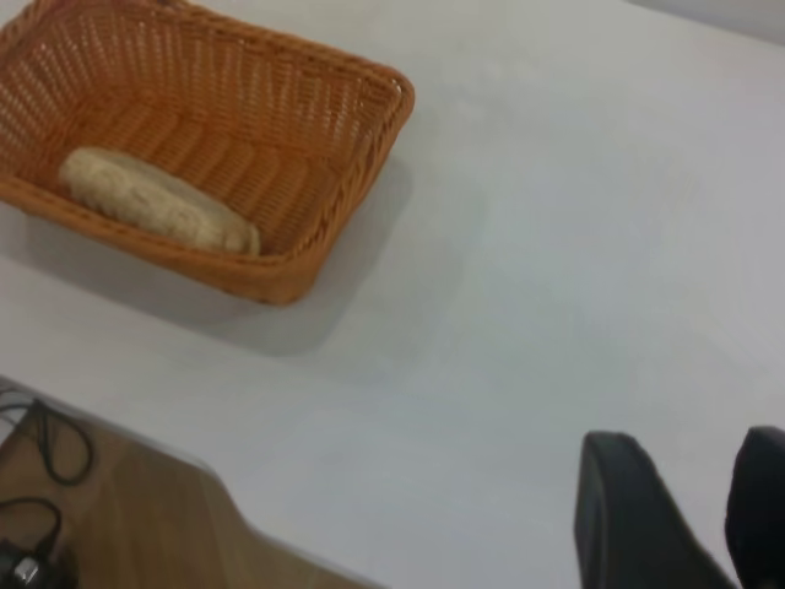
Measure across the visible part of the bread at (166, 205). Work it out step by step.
Actual size ≈ 13.8 cm
Edges: (63, 164), (259, 242)
Size in the image = √((259 − 63)² + (242 − 164)²) = 211 px
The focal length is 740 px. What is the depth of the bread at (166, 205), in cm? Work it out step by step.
Depth = focal length × actual size ÷ size in the image = 740 × 13.8 ÷ 211 = 48.4 cm
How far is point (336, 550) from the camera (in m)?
0.43
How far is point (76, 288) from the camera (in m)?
0.52
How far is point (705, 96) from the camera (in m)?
0.65
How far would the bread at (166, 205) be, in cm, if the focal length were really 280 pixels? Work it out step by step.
Depth = focal length × actual size ÷ size in the image = 280 × 13.8 ÷ 211 = 18.3 cm
